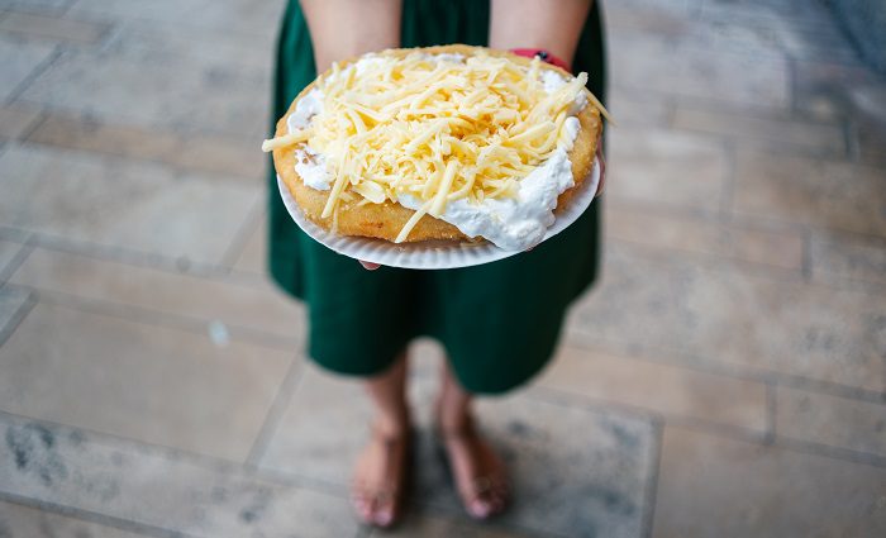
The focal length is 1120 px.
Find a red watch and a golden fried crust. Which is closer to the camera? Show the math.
Red watch: pixel (542, 57), depth: about 78.7 cm
Golden fried crust: pixel (395, 212), depth: about 70.5 cm
Compare the depths: 70.5 < 78.7
Answer: golden fried crust
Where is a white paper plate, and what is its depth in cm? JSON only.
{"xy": [432, 247], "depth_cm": 70.4}
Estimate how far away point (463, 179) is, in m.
0.694
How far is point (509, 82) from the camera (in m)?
0.752
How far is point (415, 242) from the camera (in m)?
0.707
